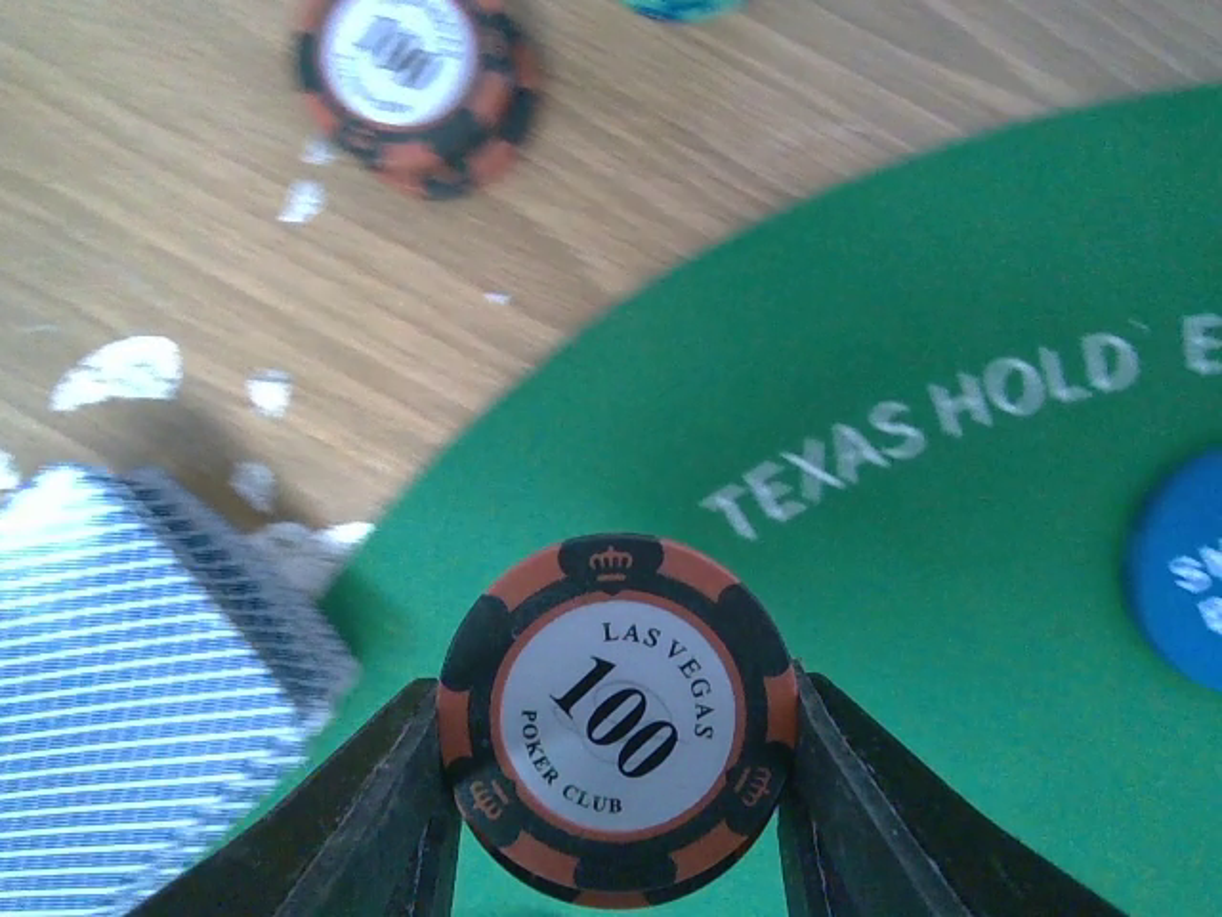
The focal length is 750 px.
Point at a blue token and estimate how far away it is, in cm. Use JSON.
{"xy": [1177, 535], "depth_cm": 14.1}
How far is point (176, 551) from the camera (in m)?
0.133
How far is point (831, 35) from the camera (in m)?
0.143
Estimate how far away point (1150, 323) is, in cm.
14.2
